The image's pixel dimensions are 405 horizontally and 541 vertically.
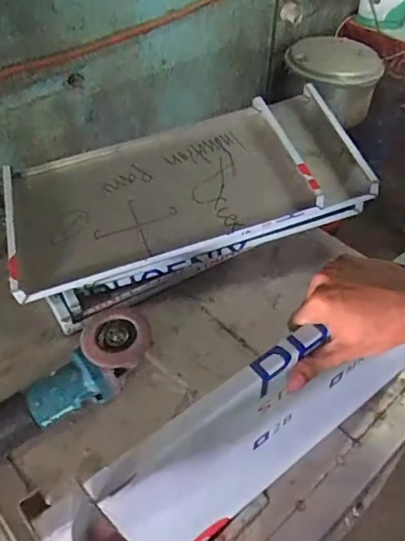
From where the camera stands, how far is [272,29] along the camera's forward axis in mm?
1445

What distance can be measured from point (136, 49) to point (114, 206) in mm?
625

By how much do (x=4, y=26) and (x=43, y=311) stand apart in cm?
70.0

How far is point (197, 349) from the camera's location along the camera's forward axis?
2.532 ft

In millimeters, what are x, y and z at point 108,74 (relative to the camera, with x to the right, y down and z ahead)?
(-246, -513, 1328)

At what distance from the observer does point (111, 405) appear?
0.715 metres

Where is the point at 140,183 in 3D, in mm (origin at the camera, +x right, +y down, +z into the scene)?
(-112, -155, 904)

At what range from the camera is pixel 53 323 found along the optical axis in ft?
2.636

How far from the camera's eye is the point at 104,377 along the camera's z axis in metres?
0.666

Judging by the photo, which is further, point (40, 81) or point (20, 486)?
point (40, 81)

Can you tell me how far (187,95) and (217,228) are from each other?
80.0 cm

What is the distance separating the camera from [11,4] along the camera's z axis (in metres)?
1.098

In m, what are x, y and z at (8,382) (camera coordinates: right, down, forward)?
(-0.283, 0.163, 0.738)

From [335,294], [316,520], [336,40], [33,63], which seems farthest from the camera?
[336,40]

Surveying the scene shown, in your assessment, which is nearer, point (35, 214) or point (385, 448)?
point (385, 448)

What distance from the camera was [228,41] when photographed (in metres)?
1.415

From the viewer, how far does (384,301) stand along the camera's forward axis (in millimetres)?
421

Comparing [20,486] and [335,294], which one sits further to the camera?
[20,486]

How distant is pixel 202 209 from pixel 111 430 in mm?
379

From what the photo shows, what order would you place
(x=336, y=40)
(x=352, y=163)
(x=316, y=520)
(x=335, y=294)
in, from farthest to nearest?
(x=336, y=40) > (x=352, y=163) > (x=316, y=520) > (x=335, y=294)

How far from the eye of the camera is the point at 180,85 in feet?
4.757

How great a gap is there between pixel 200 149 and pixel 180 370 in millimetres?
418

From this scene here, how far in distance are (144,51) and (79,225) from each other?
0.683 meters
